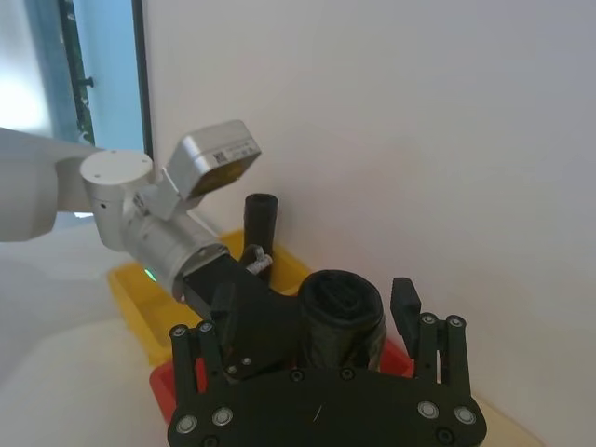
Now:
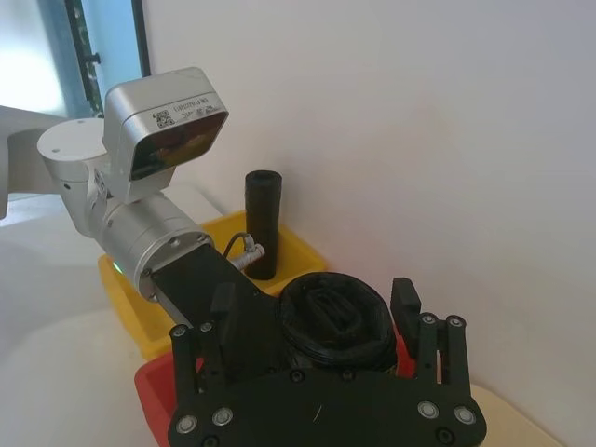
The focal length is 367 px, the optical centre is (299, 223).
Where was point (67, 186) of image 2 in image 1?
[103, 205]
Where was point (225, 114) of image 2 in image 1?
[259, 153]
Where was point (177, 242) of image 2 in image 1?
[203, 252]
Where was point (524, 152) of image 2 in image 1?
[483, 182]
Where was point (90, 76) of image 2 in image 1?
[82, 99]
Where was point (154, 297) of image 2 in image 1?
[182, 298]
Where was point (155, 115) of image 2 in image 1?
[214, 155]
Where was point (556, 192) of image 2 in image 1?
[508, 215]
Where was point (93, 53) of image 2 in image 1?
[86, 77]
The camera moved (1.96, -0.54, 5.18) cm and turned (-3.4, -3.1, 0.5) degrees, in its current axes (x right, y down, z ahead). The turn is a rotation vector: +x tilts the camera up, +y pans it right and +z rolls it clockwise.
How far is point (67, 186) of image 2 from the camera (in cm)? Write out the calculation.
Same point in image 1: (103, 205)
Lens distortion: small
Without the rotation = (103, 205) rotated by (3.4, 3.1, -0.5) degrees = (127, 185)
Parallax in x = 127 − 67 = 60 px
Pixels from centre = 127 − 299 = -172 px
Depth = (focal length × move right − pixels from centre × move ahead) / parallax = (367 × 1.96 − (-172) × 5.18) / 60 = (719.32 − (-890.96)) / 60 = 1610.28 / 60 = 26.8 cm
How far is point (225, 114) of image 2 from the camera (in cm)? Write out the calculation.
Same point in image 1: (259, 153)
Lens distortion: small
Without the rotation = (259, 153) rotated by (3.4, 3.1, -0.5) degrees = (278, 131)
Parallax in x = 278 − 225 = 53 px
Pixels from centre = 278 − 299 = -21 px
Depth = (focal length × move right − pixels from centre × move ahead) / parallax = (367 × 1.96 − (-21) × 5.18) / 53 = (719.32 − (-108.78)) / 53 = 828.1 / 53 = 15.6 cm
